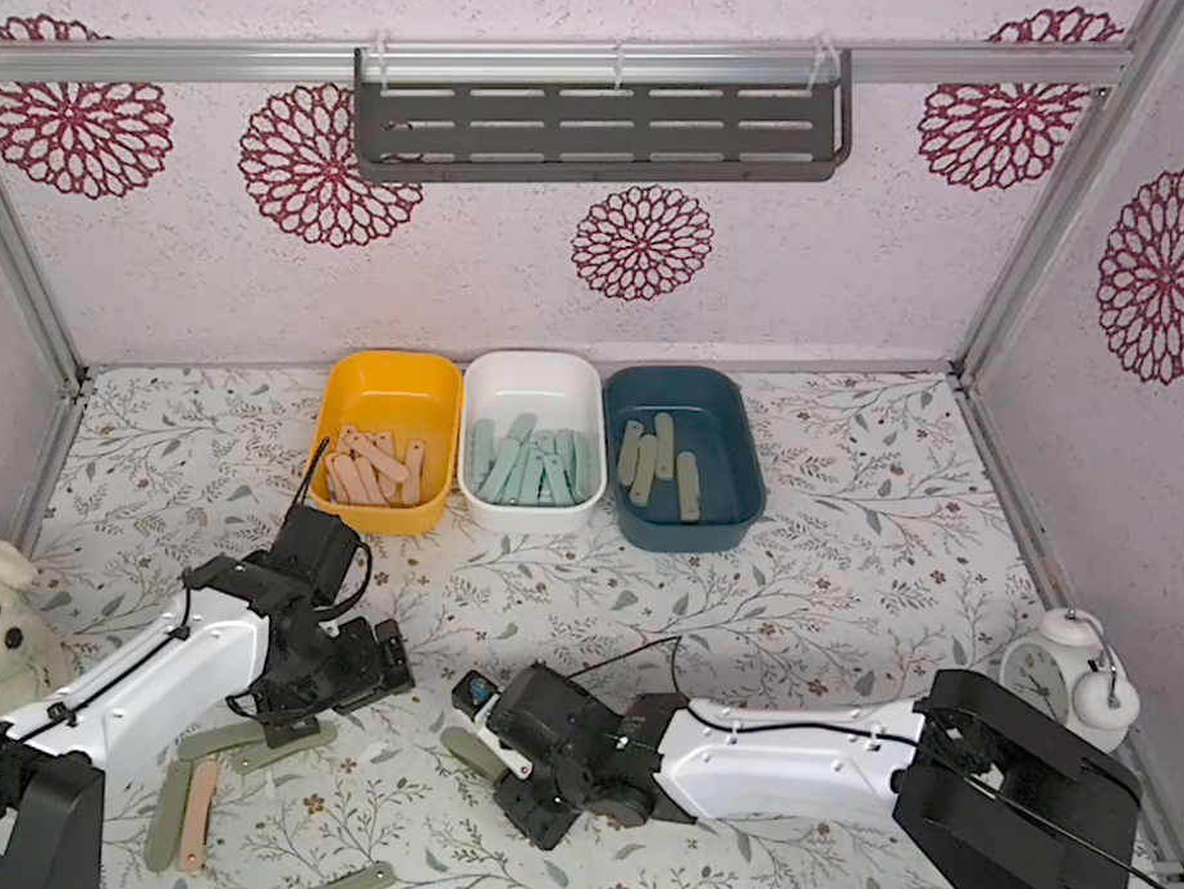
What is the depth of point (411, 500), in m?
1.08
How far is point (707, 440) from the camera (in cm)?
116.4
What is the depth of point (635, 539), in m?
1.06
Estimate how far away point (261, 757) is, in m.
0.91
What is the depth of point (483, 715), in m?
0.71
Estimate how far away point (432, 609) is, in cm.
101.6
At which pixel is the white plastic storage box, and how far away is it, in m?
(562, 391), 1.170 m
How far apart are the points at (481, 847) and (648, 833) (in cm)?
15.3
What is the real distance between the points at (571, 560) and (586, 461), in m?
0.14
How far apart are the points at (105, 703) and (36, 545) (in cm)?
64.1
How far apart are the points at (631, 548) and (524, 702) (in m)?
0.41
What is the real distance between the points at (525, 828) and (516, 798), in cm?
2.4
